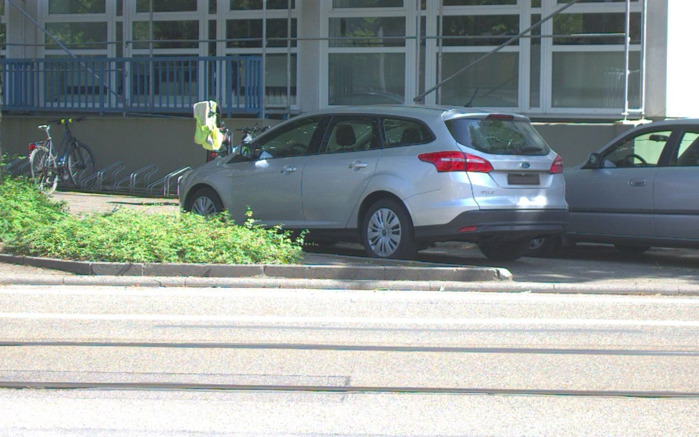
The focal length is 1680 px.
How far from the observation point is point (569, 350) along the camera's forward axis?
10390mm

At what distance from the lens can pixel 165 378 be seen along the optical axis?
910 centimetres

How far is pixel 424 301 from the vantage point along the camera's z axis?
44.3ft

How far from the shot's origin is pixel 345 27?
2593 cm

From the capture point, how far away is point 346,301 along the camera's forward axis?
1339 centimetres

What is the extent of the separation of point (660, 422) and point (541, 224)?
735cm

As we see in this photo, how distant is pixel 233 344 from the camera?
10.2m

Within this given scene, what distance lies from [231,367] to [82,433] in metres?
2.03

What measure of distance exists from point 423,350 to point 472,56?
14.7m

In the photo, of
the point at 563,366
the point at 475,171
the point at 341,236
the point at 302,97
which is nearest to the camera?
the point at 563,366

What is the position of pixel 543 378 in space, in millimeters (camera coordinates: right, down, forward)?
(1056, 864, 9168)

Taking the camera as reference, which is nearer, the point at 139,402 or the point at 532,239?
the point at 139,402

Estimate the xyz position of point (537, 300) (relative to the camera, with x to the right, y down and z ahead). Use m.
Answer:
(1.53, 0.66, 13.70)

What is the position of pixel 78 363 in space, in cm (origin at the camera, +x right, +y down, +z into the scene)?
(-153, 81, 952)

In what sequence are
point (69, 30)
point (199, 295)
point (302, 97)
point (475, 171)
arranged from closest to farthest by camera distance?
point (199, 295)
point (475, 171)
point (302, 97)
point (69, 30)

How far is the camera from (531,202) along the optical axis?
15.1 metres

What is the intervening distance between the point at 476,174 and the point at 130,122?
11655mm

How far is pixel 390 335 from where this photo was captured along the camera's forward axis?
10987 mm

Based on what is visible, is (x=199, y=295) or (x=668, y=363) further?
(x=199, y=295)

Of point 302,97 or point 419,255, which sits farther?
point 302,97

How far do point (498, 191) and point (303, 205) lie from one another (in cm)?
219

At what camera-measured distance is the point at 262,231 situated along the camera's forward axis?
14.8m

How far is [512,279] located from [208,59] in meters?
14.0
